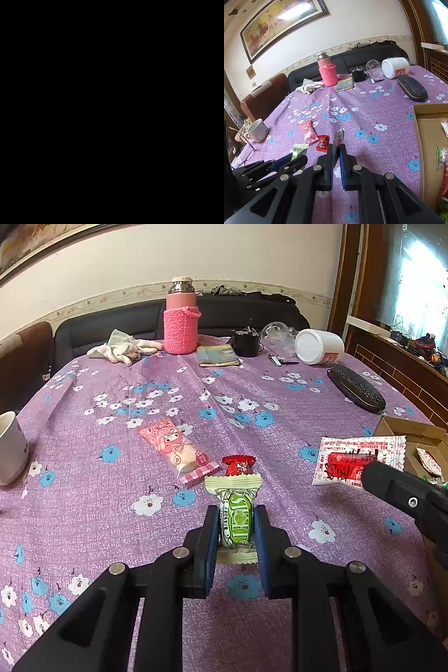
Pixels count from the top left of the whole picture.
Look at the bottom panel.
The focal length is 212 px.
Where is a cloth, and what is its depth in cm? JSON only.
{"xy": [121, 348], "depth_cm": 38.0}
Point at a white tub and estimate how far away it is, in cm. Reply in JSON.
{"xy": [319, 346], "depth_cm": 39.4}
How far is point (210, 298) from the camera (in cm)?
112.7
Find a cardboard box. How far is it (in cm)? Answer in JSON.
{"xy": [411, 431], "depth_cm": 25.5}
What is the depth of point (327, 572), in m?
0.068
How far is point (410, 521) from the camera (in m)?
0.166
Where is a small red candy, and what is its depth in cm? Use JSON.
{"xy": [239, 463], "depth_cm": 18.7}
